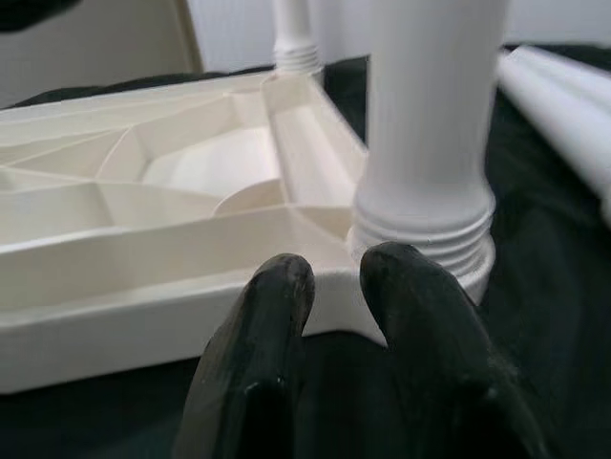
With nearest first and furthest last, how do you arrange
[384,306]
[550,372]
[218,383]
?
[218,383] < [384,306] < [550,372]

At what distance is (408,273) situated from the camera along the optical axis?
0.252ft

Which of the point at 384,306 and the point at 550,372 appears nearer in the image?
the point at 384,306

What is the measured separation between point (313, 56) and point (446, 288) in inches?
15.03

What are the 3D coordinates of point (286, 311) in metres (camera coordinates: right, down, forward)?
(-0.003, 0.016, 0.070)

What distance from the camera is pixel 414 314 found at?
6.9 centimetres

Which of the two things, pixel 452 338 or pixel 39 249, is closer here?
pixel 452 338

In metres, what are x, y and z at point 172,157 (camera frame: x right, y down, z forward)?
(-0.102, -0.052, 0.301)

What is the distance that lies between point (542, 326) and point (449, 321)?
0.101 meters

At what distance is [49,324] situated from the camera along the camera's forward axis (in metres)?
0.131

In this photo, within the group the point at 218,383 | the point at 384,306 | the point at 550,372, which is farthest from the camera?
the point at 550,372

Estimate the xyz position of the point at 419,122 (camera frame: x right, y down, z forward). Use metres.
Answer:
(0.033, -0.029, 0.111)

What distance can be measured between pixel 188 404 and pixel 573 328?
0.457 ft

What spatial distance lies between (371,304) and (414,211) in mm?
41

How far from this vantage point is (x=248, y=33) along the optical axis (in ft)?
1.540

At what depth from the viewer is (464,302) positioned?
6.9 centimetres

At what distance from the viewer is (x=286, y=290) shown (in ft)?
0.247

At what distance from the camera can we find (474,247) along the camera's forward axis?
12.7cm

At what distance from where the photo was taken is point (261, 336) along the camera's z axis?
6.4 centimetres

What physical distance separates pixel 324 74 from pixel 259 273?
382 millimetres

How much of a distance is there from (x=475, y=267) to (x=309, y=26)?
1.186ft

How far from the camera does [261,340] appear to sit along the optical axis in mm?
63
